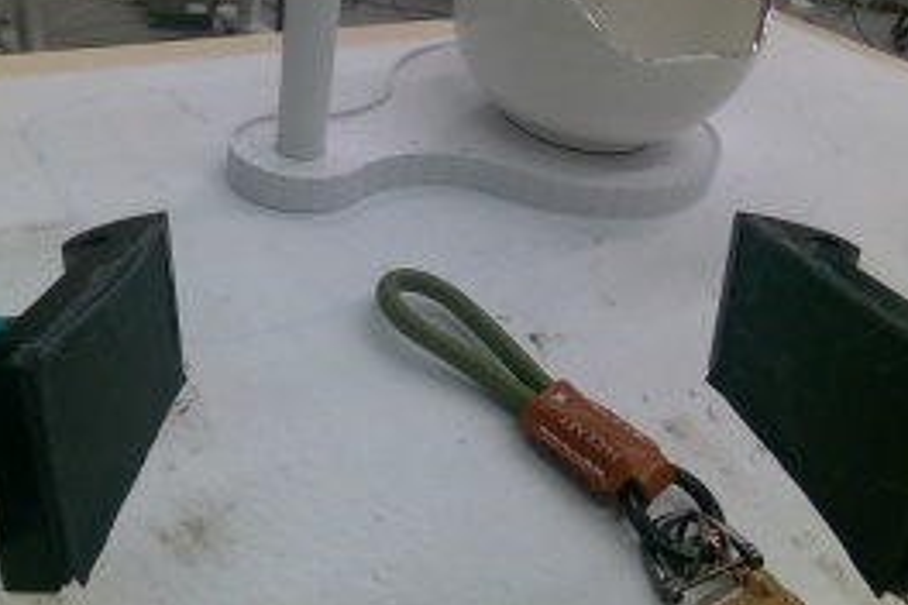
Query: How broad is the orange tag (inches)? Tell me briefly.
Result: Maybe 0.7 inches.
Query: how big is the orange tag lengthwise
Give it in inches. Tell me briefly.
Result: 1.5 inches.
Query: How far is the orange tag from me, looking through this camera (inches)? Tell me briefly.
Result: 7.9 inches, roughly.
